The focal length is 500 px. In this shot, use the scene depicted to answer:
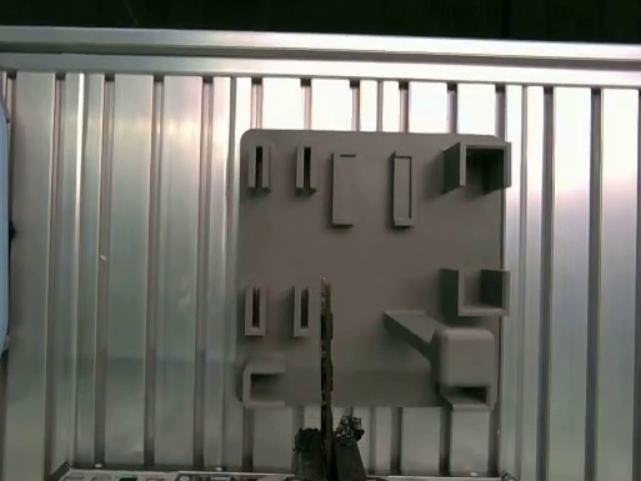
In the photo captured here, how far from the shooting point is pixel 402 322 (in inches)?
13.62

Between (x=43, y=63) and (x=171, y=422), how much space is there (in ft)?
1.00

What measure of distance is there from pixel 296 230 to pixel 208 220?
7.1 centimetres

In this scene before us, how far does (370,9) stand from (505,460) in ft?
3.59

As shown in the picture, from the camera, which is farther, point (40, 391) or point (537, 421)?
point (537, 421)

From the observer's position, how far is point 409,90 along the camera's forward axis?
0.41m

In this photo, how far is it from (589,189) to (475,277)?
121 mm

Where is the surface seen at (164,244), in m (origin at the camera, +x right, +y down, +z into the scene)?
(-0.124, 0.003, 0.388)

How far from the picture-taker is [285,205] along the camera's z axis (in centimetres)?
38.9

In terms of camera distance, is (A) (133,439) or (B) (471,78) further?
(B) (471,78)

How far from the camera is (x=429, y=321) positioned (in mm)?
355

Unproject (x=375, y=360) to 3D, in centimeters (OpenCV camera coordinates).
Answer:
(4.3, 9.5, 39.3)

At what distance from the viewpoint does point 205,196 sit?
1.283 ft

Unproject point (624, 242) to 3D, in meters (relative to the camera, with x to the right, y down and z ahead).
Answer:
(0.248, 0.002, 0.415)

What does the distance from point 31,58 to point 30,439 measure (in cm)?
30.5

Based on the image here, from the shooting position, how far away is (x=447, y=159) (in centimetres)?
38.8

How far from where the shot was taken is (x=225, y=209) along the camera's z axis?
1.286 feet

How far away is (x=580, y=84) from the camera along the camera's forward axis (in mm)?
415

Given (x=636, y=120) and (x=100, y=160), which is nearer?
(x=100, y=160)

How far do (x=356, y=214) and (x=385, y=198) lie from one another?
2.6 centimetres

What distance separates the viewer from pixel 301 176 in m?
0.37
